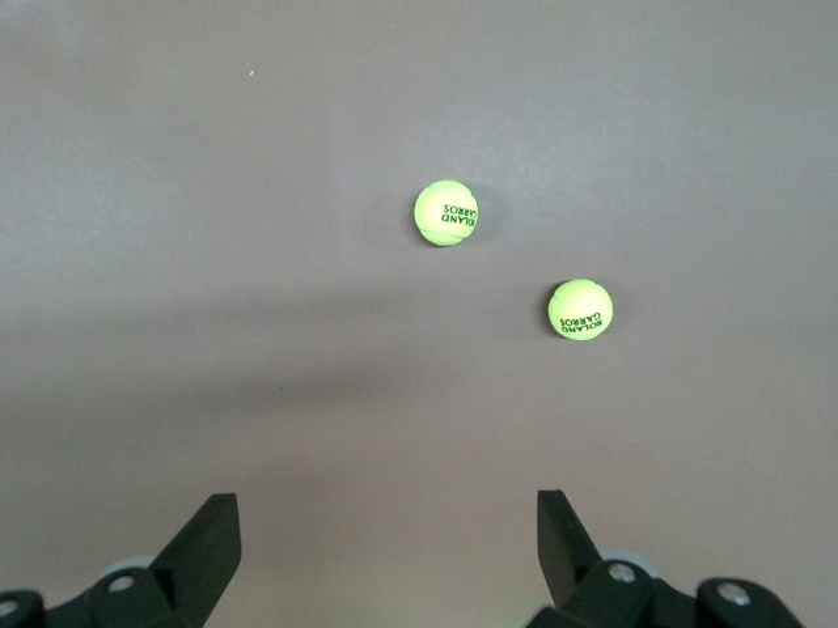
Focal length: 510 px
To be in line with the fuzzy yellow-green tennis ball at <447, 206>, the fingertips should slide 4.0 centimeters to the right.
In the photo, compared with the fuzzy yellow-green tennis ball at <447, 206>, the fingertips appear lower.
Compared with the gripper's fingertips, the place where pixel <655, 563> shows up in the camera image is lower.
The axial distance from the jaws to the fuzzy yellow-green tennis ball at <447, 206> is 36.8 centimeters.
